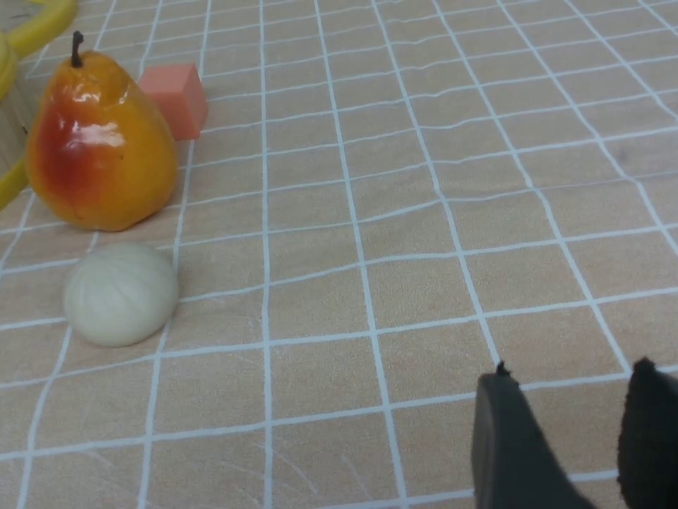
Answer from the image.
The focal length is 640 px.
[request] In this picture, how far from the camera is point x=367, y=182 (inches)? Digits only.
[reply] 14.5
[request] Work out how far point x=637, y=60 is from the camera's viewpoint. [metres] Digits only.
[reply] 0.437
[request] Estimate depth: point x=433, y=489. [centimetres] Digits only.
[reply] 23.2
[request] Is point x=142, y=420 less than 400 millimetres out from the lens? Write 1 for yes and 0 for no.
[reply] 1
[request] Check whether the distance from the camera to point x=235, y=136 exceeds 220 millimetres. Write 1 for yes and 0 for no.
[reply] 1
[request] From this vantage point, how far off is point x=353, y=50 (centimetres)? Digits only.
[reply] 49.2
